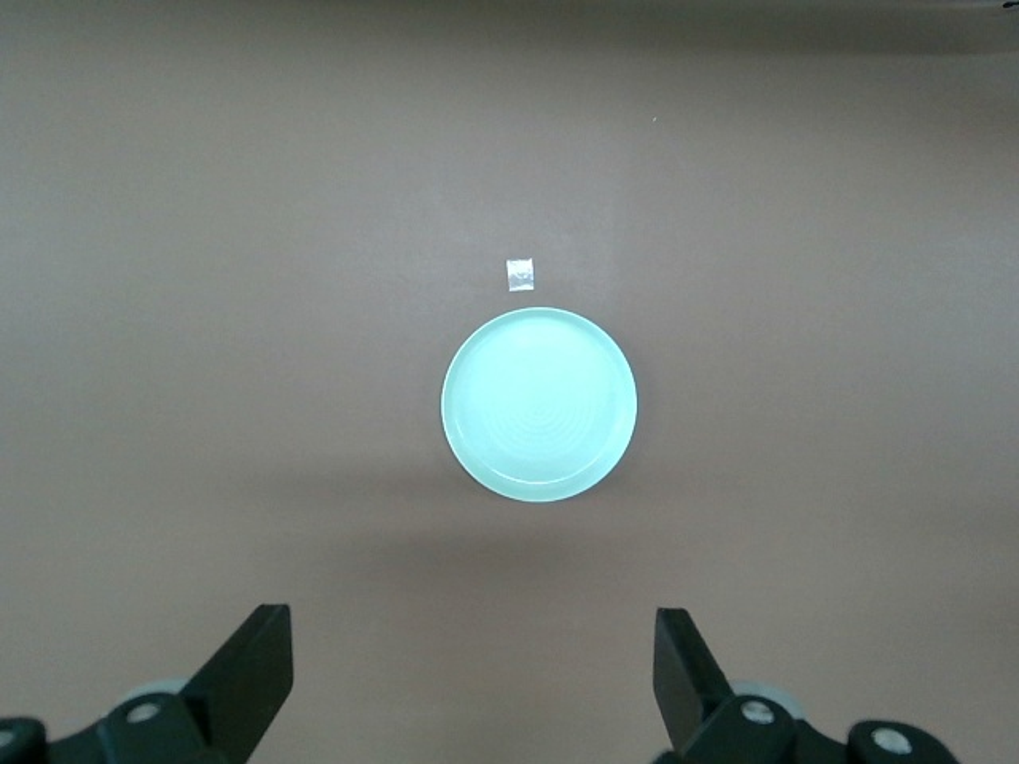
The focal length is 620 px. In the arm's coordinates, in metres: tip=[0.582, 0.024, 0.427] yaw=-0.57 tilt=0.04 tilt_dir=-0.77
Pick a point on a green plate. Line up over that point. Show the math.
Green plate: pixel (538, 390)
Spot straight below the gripper: (486, 410)
Gap right in the image ≈ 0.051 m
Gap up in the image ≈ 0.017 m
Image right, in the arm's axes = (cos(yaw), sin(yaw)) = (cos(-0.57), sin(-0.57)) = (0.842, -0.540)
Image up, in the arm's axes = (-sin(yaw), cos(yaw)) = (0.540, 0.842)
Move = gap right × image right + gap up × image up = 0.051 × (0.842, -0.540) + 0.017 × (0.540, 0.842) = (0.052, -0.013) m
Target = tip + move = (0.582, 0.024) + (0.052, -0.013) = (0.634, 0.011) m
Length of the move = √(0.052² + (-0.013)²) = 0.054 m
Lined up before the move (within 0.02 m)? 0.054 ≥ 0.02, so no
